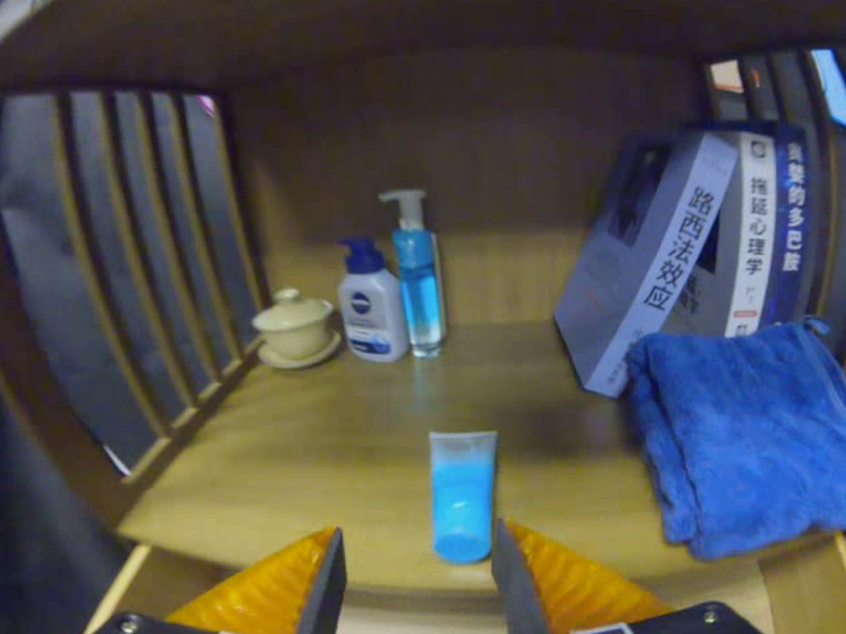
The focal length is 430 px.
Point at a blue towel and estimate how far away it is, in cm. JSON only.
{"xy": [768, 452], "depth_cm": 17.4}
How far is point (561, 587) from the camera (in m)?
0.094
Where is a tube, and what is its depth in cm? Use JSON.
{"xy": [463, 544], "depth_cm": 20.0}
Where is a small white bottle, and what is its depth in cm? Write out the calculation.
Location: (369, 293)
Endpoints: (338, 305), (401, 295)
Size in the image = sqrt((401 - 338)^2 + (305 - 295)^2) = 64 px
Actual size: about 6.4 cm
Depth = focal length * actual size / size in the image = 430 * 6.4 / 64 = 43.0 cm
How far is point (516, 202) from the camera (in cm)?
42.2
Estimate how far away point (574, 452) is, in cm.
28.5
